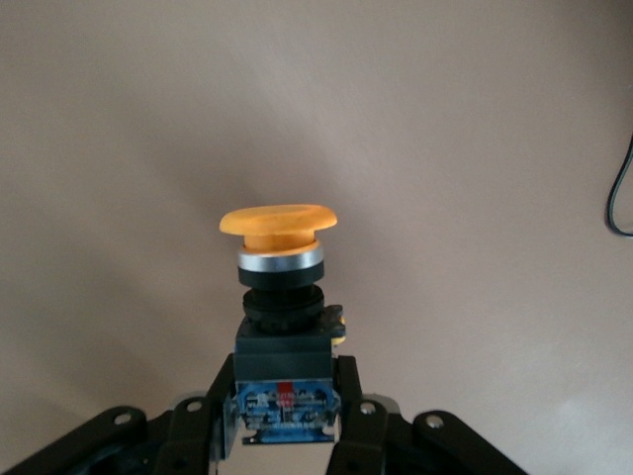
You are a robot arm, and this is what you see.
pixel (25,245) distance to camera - 29.9 cm
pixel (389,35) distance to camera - 27.2 cm
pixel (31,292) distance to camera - 30.9 cm
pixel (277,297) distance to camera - 13.2 cm
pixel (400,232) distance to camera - 31.1 cm
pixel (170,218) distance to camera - 29.9 cm
